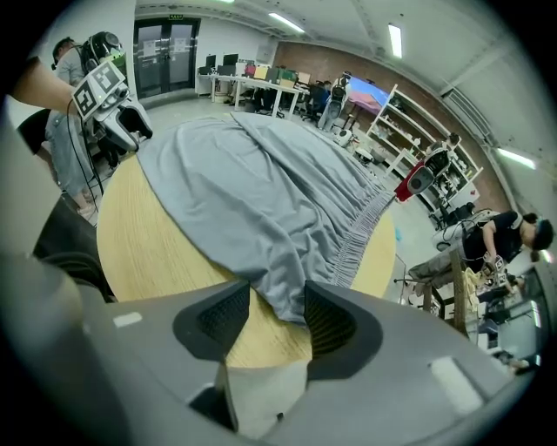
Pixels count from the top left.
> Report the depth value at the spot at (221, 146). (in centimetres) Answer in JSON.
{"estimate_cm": 21.7}
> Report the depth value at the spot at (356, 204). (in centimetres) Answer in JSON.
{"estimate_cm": 19.8}
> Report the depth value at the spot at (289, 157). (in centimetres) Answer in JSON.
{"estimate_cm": 23.7}
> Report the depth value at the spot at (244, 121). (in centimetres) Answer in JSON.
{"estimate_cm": 30.2}
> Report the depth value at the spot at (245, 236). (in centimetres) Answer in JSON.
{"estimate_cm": 13.3}
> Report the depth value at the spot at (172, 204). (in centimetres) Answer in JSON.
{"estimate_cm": 13.3}
